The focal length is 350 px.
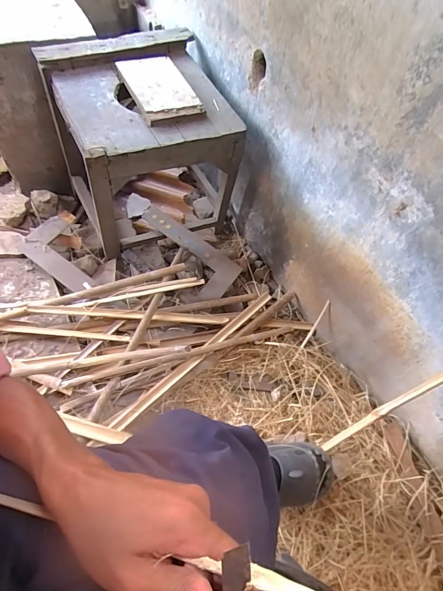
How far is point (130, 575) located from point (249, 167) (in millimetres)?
1096

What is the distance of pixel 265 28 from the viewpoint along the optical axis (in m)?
0.807

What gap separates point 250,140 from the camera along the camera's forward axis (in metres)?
1.037

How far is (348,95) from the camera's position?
2.275 ft

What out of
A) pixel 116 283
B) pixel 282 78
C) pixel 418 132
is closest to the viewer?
pixel 418 132

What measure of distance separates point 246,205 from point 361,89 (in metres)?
0.562

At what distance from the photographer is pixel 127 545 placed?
8.67 inches

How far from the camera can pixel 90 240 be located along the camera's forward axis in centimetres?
113.5

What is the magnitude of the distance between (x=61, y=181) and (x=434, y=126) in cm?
109.3

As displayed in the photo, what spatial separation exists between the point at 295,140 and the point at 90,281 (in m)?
0.712

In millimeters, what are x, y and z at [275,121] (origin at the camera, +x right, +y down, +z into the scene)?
(138, -445, 894)

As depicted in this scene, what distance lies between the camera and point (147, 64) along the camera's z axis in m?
0.974

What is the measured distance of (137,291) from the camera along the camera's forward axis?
39.58 inches

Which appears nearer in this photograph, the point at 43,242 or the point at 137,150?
the point at 137,150

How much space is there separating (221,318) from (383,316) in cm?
43.9

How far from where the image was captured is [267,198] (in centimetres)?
105.2

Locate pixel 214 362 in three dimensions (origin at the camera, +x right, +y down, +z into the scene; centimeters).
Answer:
(-2.0, 19.0, 98.4)

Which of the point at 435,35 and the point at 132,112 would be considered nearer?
the point at 435,35

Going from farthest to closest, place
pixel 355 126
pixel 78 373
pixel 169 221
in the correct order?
pixel 169 221
pixel 78 373
pixel 355 126

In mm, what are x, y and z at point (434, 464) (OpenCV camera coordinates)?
(516, 409, 847)

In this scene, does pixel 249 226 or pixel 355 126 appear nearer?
pixel 355 126

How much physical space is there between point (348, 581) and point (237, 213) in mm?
1044

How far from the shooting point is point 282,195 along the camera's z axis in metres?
0.981
